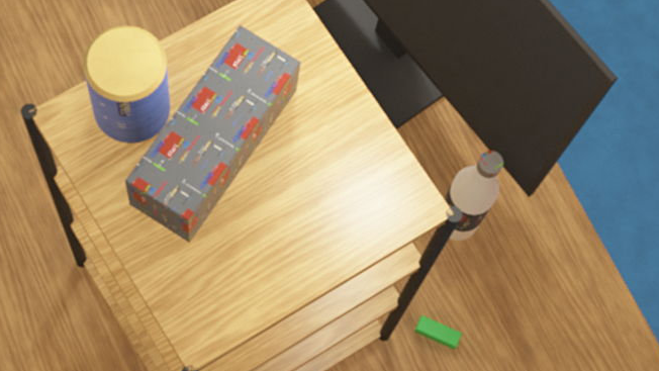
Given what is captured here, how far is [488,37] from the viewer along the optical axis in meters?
1.555

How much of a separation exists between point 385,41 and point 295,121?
635 millimetres

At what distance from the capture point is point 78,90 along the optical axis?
1.241m

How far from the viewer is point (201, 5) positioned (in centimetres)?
186.8

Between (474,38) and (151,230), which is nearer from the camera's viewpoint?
(151,230)

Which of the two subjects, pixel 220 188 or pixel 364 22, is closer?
pixel 220 188

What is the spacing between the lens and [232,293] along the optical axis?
1.187m

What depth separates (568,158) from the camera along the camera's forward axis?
111.37 inches

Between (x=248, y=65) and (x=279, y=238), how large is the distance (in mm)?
165

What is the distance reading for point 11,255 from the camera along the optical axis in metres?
1.720

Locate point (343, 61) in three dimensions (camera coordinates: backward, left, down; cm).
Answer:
(-127.6, -1.4, -12.4)

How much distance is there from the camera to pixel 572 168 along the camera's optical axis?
2822mm

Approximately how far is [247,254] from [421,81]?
28.06 inches

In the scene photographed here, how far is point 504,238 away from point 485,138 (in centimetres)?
14.9

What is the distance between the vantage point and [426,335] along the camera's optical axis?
172.2cm

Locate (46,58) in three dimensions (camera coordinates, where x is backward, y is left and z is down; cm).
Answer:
(-182.0, 40.3, -18.2)

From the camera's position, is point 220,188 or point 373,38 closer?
point 220,188
